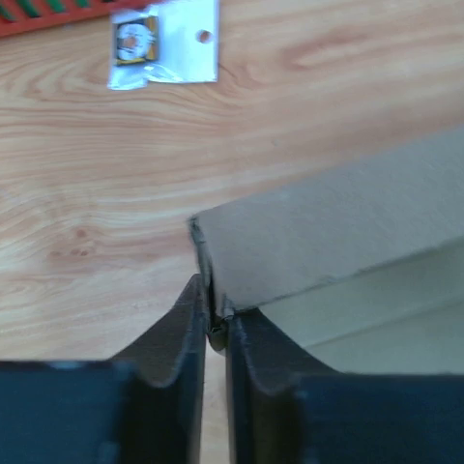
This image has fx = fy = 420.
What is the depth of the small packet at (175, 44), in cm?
24.8
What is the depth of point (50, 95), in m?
0.25
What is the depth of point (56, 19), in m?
0.24
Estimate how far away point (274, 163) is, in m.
0.24
